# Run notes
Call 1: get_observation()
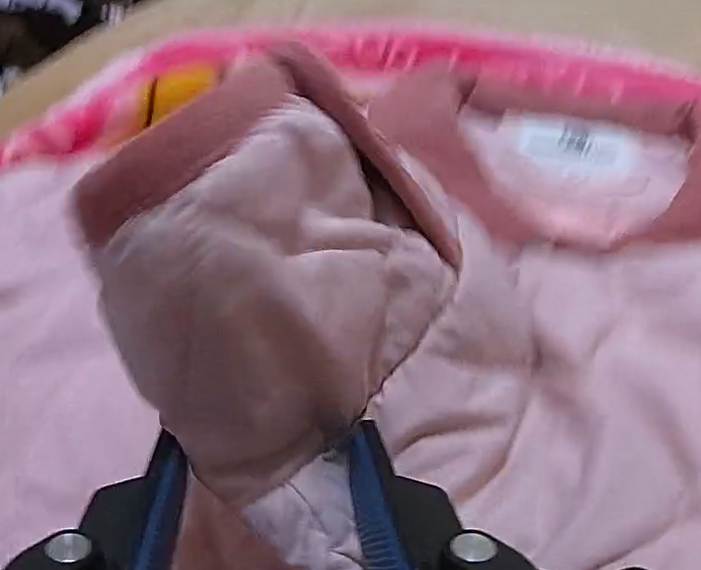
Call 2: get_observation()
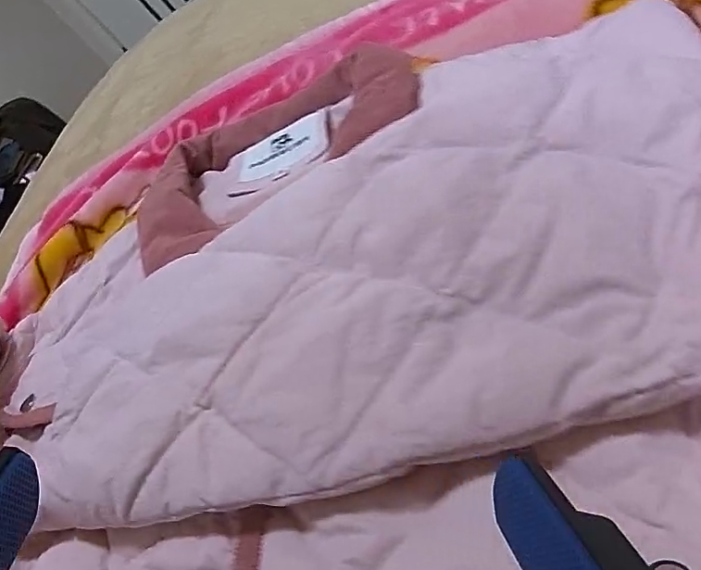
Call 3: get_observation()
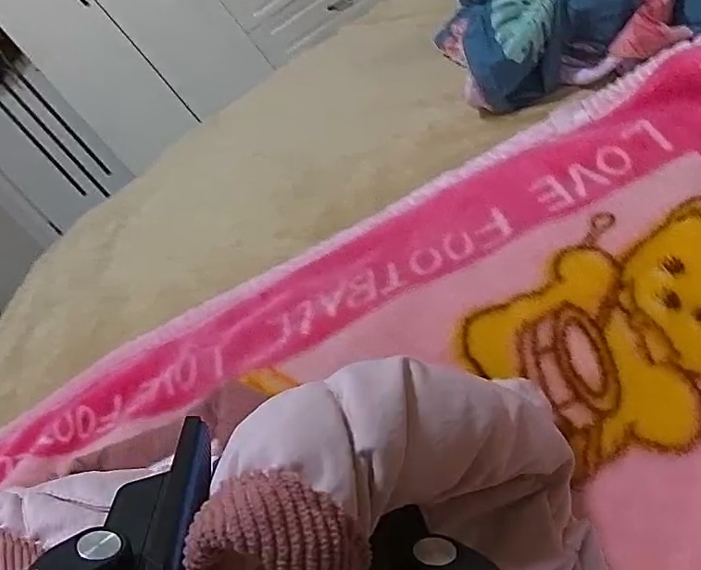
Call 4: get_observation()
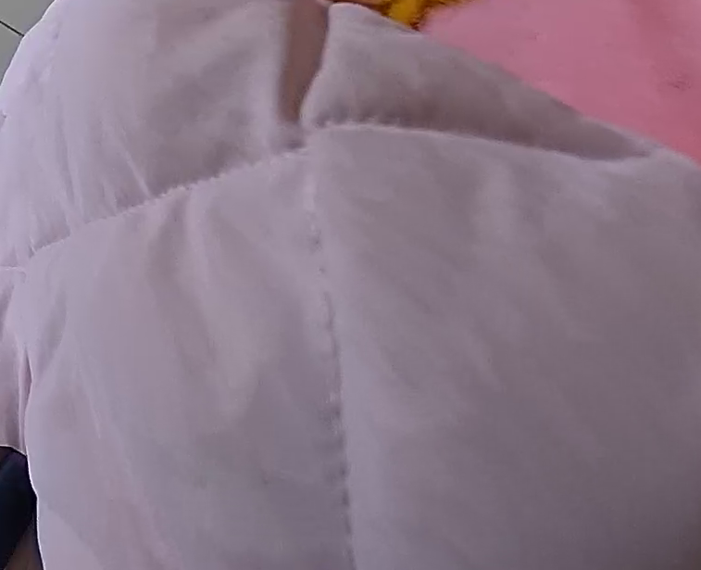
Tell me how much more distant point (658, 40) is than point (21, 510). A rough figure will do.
3 centimetres

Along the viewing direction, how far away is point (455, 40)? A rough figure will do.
17 centimetres

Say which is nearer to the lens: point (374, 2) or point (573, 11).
Point (573, 11)

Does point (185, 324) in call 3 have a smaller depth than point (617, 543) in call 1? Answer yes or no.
No

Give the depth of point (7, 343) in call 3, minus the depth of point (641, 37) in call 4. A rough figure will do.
94 centimetres

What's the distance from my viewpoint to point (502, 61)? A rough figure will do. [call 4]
15 centimetres

